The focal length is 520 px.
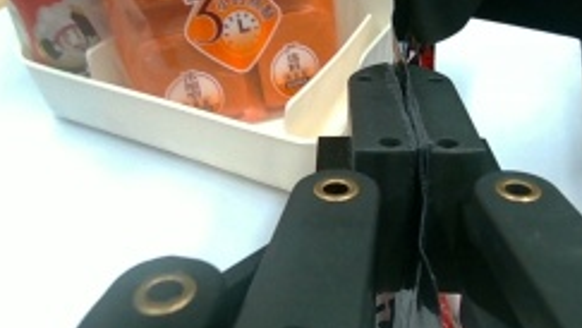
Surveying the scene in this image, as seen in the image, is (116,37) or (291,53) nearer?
(116,37)

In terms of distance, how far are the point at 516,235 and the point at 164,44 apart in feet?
0.897

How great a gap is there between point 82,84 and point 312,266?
0.952 ft

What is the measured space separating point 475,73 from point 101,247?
29.7 cm

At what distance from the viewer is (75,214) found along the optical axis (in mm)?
309

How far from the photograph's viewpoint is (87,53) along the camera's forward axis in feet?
1.124

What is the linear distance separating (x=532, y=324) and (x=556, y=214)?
1.8cm

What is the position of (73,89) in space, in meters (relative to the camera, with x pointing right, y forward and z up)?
(-0.129, 0.329, 0.045)

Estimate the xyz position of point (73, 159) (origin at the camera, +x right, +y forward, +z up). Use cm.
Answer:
(-13.4, 34.4, 0.4)

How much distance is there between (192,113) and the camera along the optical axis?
28.9cm

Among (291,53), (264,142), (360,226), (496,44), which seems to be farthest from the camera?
(496,44)

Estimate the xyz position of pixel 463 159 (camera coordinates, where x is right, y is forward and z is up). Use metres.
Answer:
(0.028, 0.082, 0.001)

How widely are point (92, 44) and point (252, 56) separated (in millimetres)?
102

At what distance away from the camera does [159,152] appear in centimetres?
34.6

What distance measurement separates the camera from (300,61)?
34.3 cm

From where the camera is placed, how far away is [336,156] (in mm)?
99

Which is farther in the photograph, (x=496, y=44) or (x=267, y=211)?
(x=496, y=44)

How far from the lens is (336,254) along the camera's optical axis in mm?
64

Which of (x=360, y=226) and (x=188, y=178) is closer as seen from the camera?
(x=360, y=226)

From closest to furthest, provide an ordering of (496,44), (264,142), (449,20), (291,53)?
(449,20)
(264,142)
(291,53)
(496,44)

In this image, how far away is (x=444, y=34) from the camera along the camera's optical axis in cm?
12.9

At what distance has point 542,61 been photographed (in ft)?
1.372

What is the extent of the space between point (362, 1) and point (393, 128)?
11.04 inches
